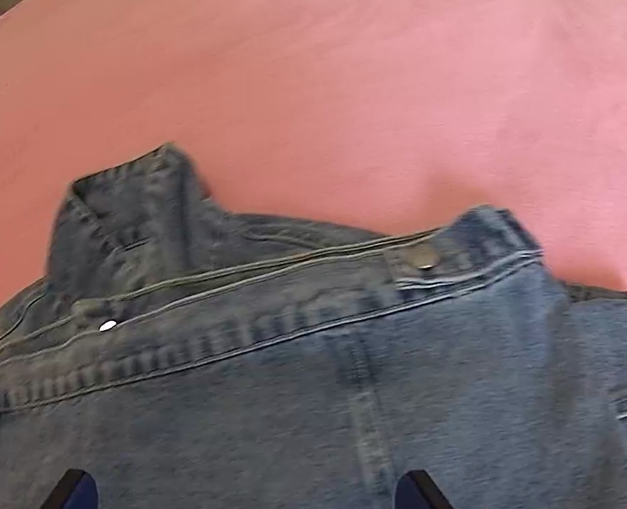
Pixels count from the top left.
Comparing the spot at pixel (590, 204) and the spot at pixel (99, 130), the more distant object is the spot at pixel (99, 130).
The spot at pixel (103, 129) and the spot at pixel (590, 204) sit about forty-three centimetres from each other.
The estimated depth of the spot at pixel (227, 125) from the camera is thirty-five centimetres.
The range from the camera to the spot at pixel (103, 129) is forty centimetres.
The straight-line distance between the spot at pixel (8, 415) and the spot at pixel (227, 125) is twenty-nine centimetres.
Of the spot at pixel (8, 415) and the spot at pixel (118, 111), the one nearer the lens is the spot at pixel (8, 415).
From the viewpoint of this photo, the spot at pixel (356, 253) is twenty-five centimetres away.
